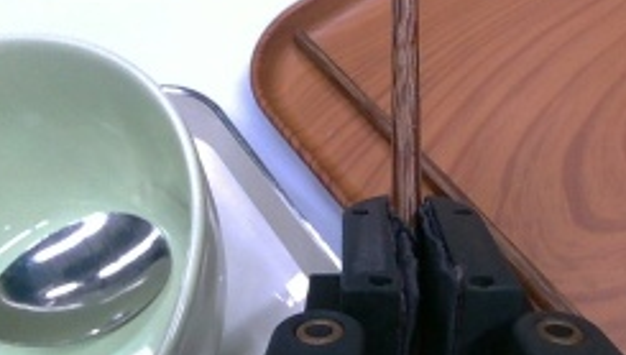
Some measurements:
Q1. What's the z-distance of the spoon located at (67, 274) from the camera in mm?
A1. 155 millimeters.

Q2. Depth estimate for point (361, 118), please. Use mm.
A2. 191 millimeters.

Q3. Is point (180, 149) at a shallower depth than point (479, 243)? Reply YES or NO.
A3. NO.

